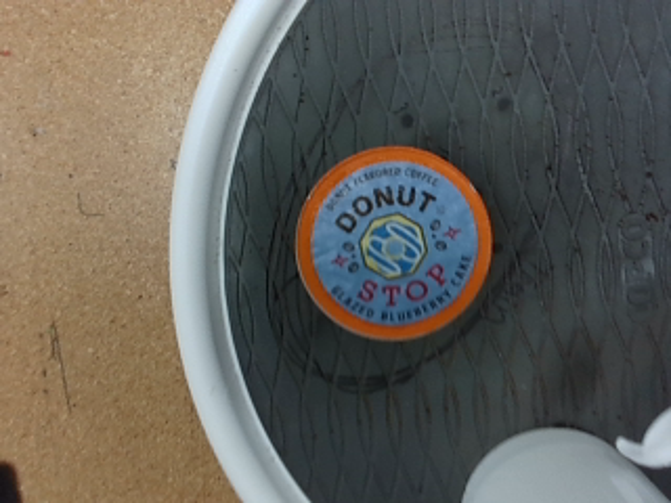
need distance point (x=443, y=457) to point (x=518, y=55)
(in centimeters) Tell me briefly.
It's about 13.6 cm.
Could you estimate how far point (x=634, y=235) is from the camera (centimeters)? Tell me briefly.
20.8 cm or so.
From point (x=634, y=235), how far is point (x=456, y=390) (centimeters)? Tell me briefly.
They're about 7.7 cm apart.
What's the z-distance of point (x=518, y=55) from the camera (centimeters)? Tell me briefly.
Roughly 19.9 cm from the viewpoint.
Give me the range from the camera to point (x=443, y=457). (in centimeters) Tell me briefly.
Point (x=443, y=457) sits about 22.3 cm away.
